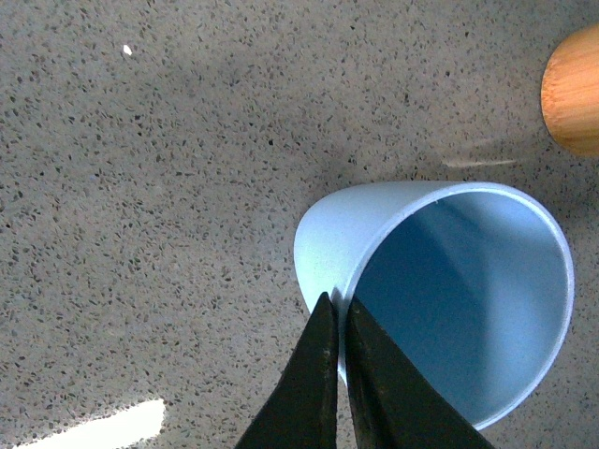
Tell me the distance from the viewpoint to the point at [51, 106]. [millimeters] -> approx. 169 mm
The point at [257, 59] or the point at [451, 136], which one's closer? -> the point at [257, 59]
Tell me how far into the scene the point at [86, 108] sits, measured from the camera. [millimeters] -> approx. 173 mm
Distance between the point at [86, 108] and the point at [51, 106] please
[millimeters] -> approx. 15 mm
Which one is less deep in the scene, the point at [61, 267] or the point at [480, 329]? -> the point at [480, 329]
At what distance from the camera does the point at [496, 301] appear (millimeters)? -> approx. 129 mm
